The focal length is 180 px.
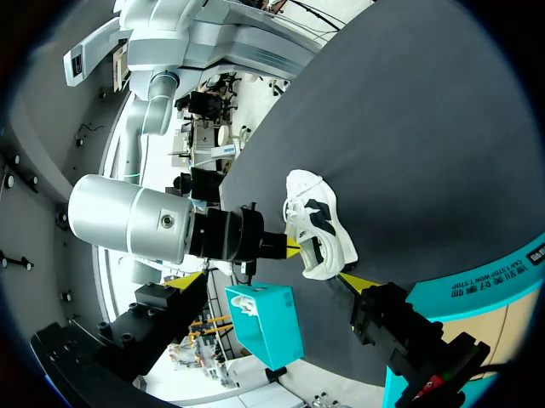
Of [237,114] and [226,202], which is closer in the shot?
[226,202]

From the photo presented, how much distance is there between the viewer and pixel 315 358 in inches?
17.58

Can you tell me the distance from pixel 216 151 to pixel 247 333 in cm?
293.2

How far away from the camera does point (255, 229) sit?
207 mm

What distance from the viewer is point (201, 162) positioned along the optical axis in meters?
3.064

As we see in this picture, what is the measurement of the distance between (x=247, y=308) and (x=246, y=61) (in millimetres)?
1109

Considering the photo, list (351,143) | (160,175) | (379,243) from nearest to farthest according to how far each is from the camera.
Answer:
(379,243), (351,143), (160,175)

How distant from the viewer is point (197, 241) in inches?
8.71

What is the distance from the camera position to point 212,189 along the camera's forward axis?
237.9 centimetres

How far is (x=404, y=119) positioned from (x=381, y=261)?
11.27 inches

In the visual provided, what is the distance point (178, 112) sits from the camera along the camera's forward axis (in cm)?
353.3

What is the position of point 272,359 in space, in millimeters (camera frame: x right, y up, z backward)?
(7, -503, -439)

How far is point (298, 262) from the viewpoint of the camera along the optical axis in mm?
535

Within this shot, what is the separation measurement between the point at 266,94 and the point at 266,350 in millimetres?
2712

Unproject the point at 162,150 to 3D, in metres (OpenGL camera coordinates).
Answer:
(-2.321, 1.250, -3.199)

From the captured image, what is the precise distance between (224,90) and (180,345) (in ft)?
17.914

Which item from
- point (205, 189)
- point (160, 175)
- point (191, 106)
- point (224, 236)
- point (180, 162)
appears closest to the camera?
point (224, 236)

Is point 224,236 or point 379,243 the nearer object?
point 224,236

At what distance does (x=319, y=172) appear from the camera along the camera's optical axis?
449mm

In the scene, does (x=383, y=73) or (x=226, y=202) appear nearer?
(x=383, y=73)

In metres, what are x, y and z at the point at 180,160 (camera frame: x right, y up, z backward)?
(-1.884, 1.002, -3.311)

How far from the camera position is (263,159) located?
0.695 metres

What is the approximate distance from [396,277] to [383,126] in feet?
0.993
